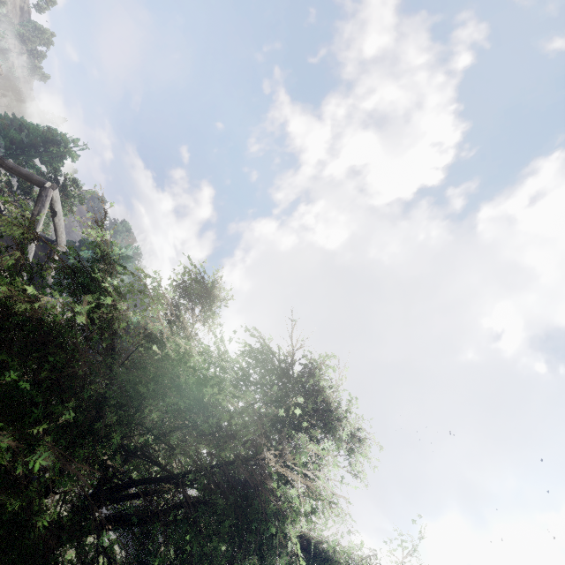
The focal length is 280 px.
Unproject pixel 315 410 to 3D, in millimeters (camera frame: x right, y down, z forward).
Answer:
(424, 1644, 3615)

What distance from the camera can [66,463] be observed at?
6.50 ft

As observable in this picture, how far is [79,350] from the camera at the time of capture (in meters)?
2.46

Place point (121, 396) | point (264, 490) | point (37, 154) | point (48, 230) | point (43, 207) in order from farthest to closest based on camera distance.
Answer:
point (37, 154), point (48, 230), point (43, 207), point (121, 396), point (264, 490)

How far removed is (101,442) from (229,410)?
169 centimetres

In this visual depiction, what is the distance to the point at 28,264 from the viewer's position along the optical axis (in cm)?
362

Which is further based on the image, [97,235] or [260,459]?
[97,235]

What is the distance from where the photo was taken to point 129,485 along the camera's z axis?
132 inches

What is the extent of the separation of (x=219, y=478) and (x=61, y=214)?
53.1ft

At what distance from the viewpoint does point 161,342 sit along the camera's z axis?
5.56 metres

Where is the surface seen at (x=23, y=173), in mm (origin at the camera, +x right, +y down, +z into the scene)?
(-11013, -4634, 12008)

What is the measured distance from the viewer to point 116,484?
3.39 m

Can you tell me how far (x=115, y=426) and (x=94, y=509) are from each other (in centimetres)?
150

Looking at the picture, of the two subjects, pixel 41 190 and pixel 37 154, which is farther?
pixel 37 154

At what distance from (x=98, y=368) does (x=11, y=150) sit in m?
33.5

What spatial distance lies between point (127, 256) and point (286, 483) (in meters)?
34.3

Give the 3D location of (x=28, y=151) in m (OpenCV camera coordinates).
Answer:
(-22.88, -11.82, 25.47)

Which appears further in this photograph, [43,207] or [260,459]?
[43,207]

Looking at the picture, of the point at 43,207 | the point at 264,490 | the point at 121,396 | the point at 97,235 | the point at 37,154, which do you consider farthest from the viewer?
the point at 37,154

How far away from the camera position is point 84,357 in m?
2.44

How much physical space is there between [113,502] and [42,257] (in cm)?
1639

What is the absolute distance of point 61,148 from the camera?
27.0m

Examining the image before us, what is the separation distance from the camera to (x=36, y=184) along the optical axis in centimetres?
1227
